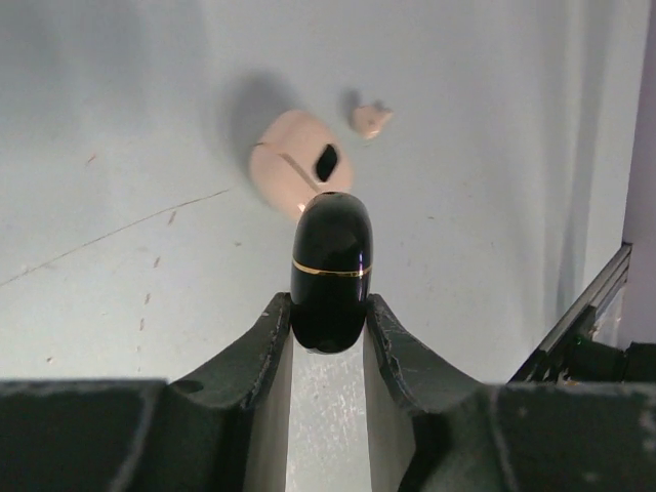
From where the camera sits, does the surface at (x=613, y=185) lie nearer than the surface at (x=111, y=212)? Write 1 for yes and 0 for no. 0
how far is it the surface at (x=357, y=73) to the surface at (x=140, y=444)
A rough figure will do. Roughly 9 inches
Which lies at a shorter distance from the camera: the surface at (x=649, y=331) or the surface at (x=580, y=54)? The surface at (x=580, y=54)
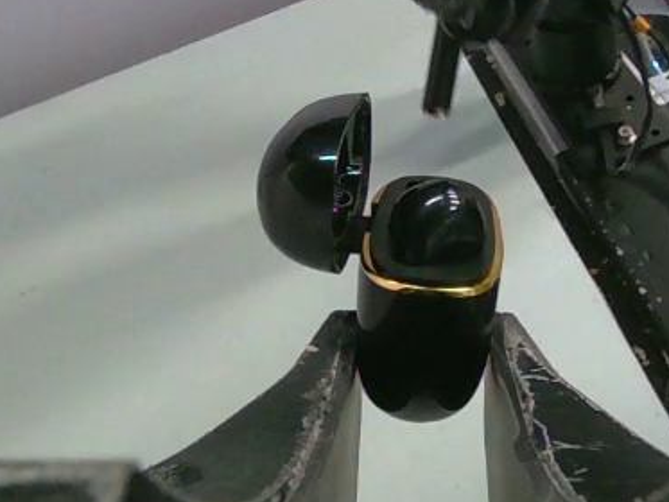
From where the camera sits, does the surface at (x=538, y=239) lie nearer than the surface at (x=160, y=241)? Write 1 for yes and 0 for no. 1
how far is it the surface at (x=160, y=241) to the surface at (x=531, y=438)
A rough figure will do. Roughly 22 inches
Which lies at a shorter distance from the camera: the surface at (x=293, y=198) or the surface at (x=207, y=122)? The surface at (x=293, y=198)
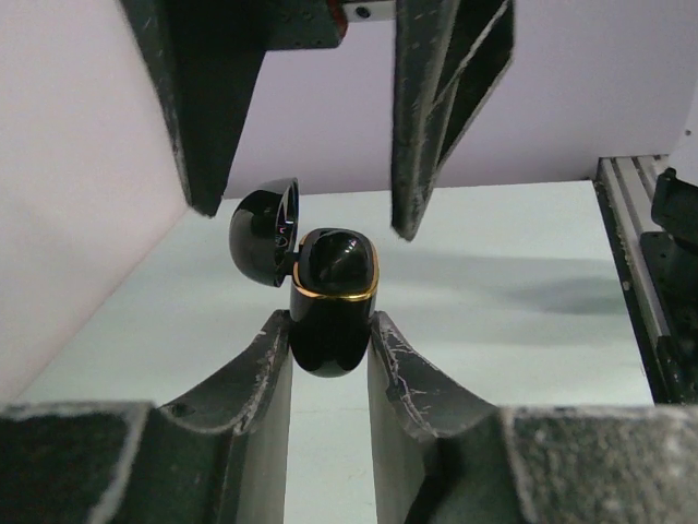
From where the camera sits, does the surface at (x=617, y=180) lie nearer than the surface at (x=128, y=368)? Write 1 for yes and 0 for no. 0
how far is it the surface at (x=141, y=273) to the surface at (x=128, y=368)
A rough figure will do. Roughly 9 inches
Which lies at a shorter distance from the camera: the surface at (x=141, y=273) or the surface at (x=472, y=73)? The surface at (x=472, y=73)
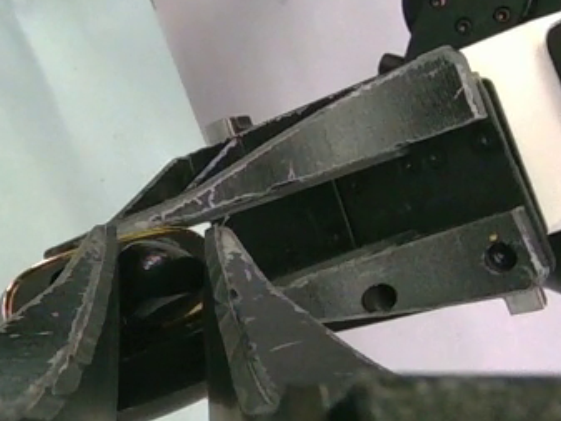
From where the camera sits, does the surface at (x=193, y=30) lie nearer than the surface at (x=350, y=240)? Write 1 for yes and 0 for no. 0
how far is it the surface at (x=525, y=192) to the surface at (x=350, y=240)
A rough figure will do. Roughly 2 inches
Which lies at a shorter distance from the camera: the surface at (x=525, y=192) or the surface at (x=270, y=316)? The surface at (x=270, y=316)
